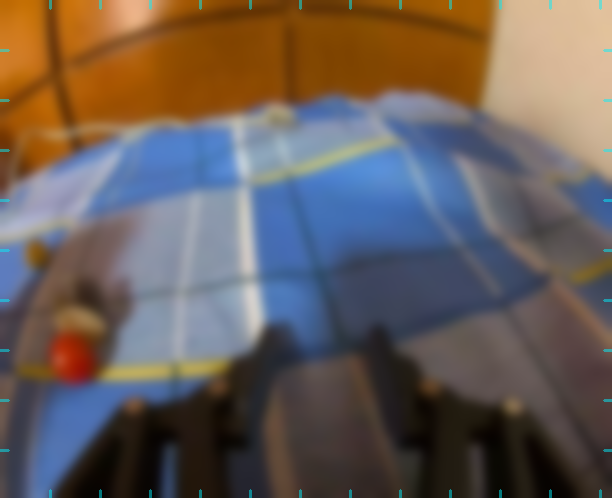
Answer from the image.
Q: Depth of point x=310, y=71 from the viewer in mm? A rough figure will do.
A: 384 mm
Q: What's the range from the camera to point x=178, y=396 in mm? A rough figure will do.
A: 103 mm
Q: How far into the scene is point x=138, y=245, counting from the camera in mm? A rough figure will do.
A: 179 mm
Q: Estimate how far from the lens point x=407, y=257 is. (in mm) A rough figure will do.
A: 162 mm
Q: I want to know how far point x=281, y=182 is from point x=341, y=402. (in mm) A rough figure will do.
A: 174 mm
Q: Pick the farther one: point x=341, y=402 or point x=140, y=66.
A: point x=140, y=66
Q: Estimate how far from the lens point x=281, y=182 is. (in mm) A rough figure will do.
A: 227 mm
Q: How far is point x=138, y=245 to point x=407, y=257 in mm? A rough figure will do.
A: 181 mm
